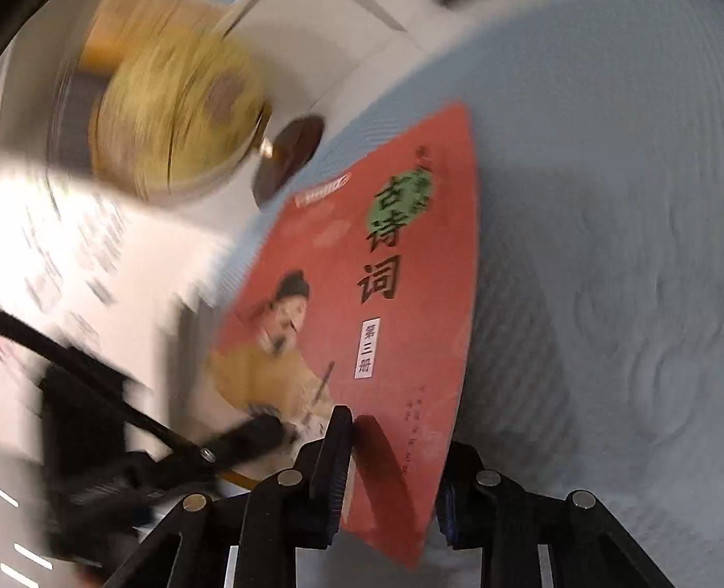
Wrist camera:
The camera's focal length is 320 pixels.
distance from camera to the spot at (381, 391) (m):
0.113
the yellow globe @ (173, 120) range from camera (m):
0.205
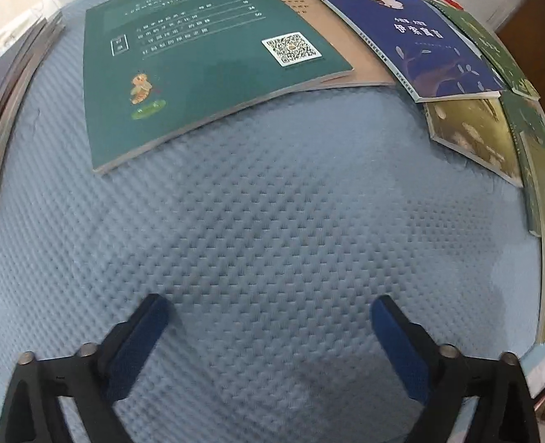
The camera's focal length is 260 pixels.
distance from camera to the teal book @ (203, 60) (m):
0.141
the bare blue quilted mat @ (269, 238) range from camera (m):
0.126
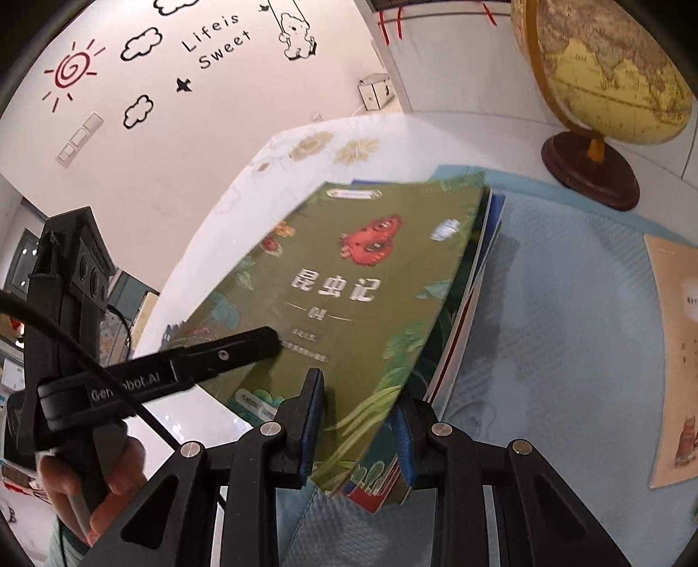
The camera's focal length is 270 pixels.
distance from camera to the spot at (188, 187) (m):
0.924
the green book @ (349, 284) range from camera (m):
0.153
